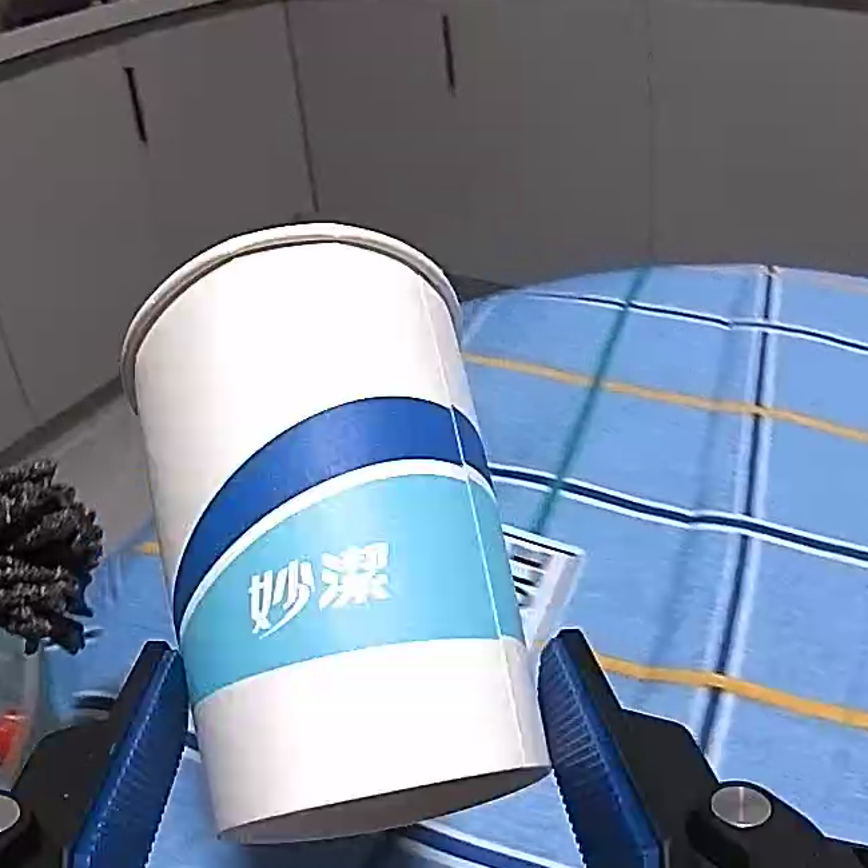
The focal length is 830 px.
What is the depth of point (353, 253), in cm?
12.7
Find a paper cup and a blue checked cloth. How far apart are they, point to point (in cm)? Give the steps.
Paper cup: at (361, 671), depth: about 9.6 cm
Blue checked cloth: at (857, 514), depth: about 29.3 cm
Gap in the image plane: about 20.6 cm
Depth gap = 29.3 - 9.6 = 19.7 cm
Total distance = sqrt(gap in the image plane^2 + depth gap^2) = sqrt(20.6^2 + 19.7^2) = 28.5 cm
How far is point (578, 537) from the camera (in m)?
0.30
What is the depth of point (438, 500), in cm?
10.9
